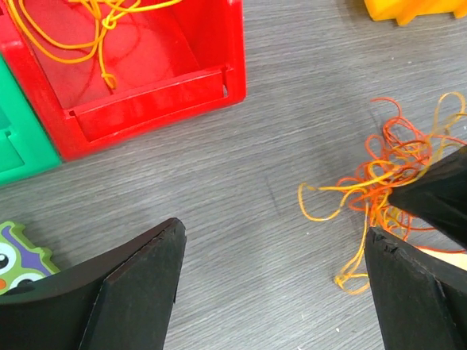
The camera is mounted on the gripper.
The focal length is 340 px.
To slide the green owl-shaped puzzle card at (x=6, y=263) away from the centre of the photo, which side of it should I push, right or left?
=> Right.
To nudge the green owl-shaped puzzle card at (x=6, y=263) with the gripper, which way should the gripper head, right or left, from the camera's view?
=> Left.
